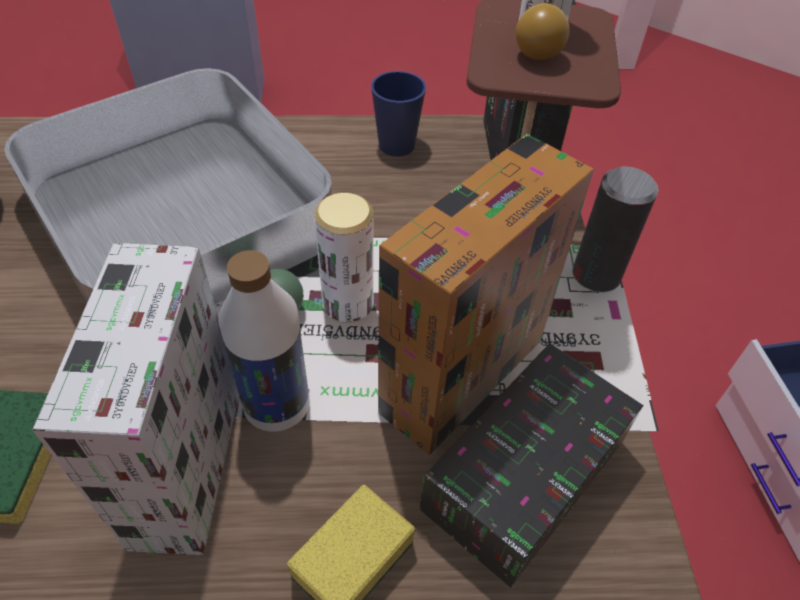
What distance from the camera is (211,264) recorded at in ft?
2.204

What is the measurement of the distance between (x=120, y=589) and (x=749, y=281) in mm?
1883

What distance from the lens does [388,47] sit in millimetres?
2687

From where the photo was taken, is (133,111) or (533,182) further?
(133,111)

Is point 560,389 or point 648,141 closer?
point 560,389

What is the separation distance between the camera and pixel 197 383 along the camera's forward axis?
0.508m

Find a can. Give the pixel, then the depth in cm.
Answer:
(614, 228), 66.3 cm

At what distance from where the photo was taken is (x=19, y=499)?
555mm

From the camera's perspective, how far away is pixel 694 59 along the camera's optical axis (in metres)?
2.695

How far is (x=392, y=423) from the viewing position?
625mm

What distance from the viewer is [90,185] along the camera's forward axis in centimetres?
81.9

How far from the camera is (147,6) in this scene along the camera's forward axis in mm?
2110

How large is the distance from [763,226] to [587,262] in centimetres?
166.9

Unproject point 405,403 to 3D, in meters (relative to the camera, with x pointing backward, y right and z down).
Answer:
(-0.581, 0.005, 0.087)

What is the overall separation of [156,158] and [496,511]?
607mm

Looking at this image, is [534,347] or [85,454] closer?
[85,454]

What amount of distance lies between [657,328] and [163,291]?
1.609 metres

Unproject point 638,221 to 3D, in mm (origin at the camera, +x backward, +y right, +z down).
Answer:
(-655, 227, -75)

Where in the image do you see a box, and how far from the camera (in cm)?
(527, 461), 53.7 cm
